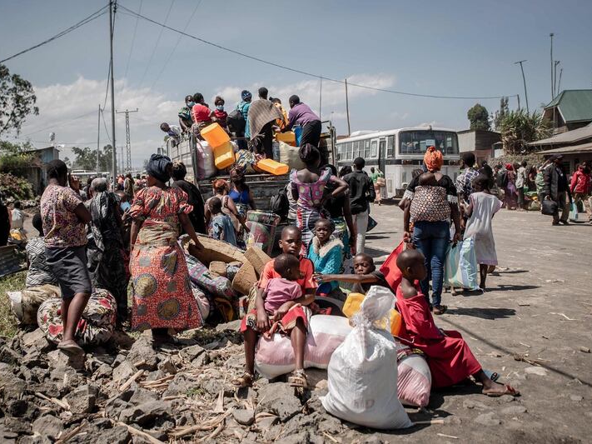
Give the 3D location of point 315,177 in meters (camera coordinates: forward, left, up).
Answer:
(5.65, -0.21, 0.49)

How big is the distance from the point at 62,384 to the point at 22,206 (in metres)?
27.6

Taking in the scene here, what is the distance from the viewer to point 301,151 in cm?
573

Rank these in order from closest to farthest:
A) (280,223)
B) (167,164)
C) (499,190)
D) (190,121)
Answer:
(167,164), (280,223), (190,121), (499,190)

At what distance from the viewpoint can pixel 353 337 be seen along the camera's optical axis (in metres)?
3.42

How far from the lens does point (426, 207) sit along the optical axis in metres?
5.90

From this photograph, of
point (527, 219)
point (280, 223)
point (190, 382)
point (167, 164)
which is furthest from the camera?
point (527, 219)

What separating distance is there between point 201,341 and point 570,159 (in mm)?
24299

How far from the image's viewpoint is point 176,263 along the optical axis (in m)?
5.27

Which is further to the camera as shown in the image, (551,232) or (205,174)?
(551,232)

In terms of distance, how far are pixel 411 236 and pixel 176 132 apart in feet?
27.3

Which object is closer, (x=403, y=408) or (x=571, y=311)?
(x=403, y=408)

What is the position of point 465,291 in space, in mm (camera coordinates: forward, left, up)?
(7211, -2362, -978)

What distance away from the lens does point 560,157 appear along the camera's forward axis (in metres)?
13.8

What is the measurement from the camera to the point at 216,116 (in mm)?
11009

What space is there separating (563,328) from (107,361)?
4.65m

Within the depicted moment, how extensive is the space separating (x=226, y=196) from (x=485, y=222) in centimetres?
377

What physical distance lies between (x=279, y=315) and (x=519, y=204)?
61.0ft

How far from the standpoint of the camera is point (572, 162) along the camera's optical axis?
24711mm

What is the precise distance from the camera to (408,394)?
372 cm

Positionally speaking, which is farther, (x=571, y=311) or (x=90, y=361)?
(x=571, y=311)

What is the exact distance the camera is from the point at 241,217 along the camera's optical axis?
7776 mm

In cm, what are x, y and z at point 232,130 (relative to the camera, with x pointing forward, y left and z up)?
(1073, 133, 193)
